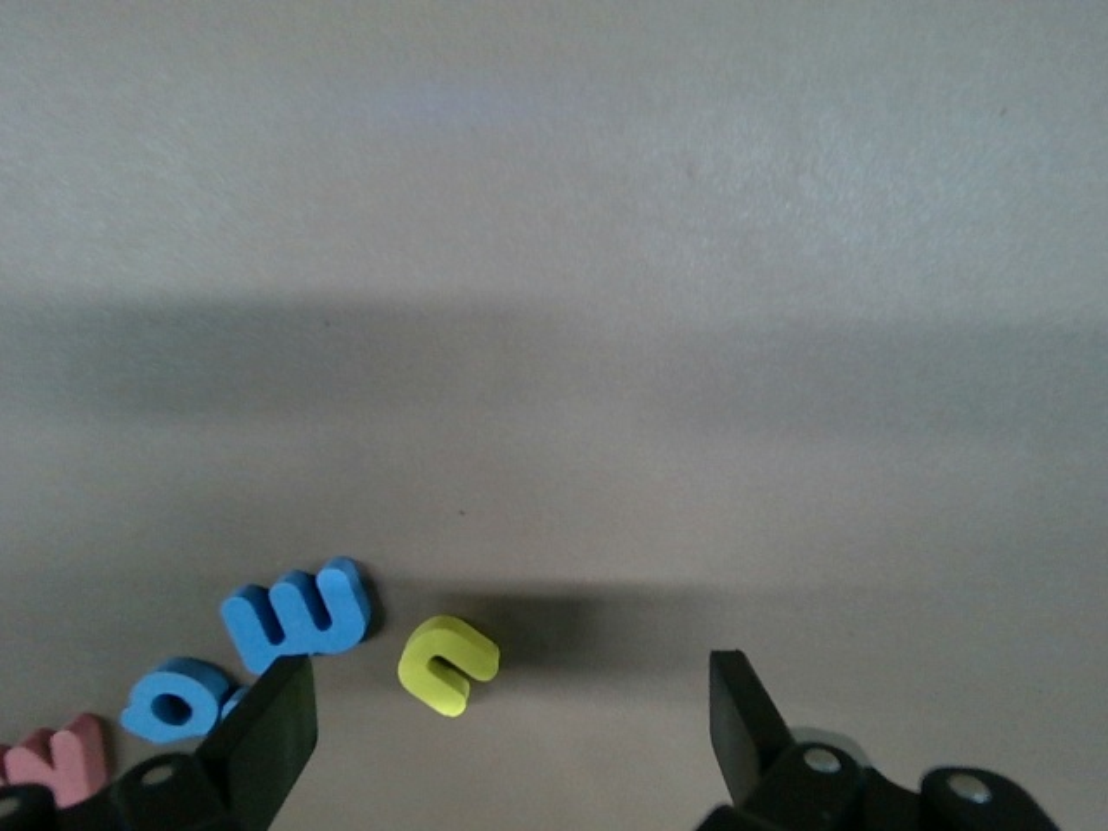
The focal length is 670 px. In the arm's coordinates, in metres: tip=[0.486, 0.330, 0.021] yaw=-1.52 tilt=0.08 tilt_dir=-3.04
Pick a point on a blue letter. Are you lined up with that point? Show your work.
Blue letter: pixel (300, 617)
Spot straight below the gripper: (518, 610)
Error right in the picture ≈ -0.059 m
Error up in the picture ≈ 0.003 m
Picture right, in the arm's axes = (cos(yaw), sin(yaw)) = (cos(-1.52), sin(-1.52)) = (0.051, -0.999)
Picture up, in the arm's axes = (-sin(yaw), cos(yaw)) = (0.999, 0.051)
Move = error right * picture right + error up * picture up = -0.059 * (0.051, -0.999) + 0.003 * (0.999, 0.051) = (0.000, 0.059) m
Target = tip + move = (0.486, 0.330) + (0.000, 0.059) = (0.486, 0.389) m
Length of the move = sqrt(0.000^2 + 0.059^2) = 0.059 m
Lined up (within 0.02 m)? 0.059 >= 0.02, so no
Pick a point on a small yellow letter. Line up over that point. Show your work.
Small yellow letter: pixel (450, 663)
Spot straight below the gripper: (518, 610)
Error right in the picture ≈ -0.020 m
Error up in the picture ≈ -0.017 m
Picture right, in the arm's axes = (cos(yaw), sin(yaw)) = (cos(-1.52), sin(-1.52)) = (0.051, -0.999)
Picture up, in the arm's axes = (-sin(yaw), cos(yaw)) = (0.999, 0.051)
Move = error right * picture right + error up * picture up = -0.020 * (0.051, -0.999) + (-0.017) * (0.999, 0.051) = (-0.018, 0.019) m
Target = tip + move = (0.486, 0.330) + (-0.018, 0.019) = (0.468, 0.349) m
Length of the move = sqrt((-0.018)^2 + 0.019^2) = 0.026 m
Lined up before moving (within 0.02 m)? 0.026 >= 0.02, so no
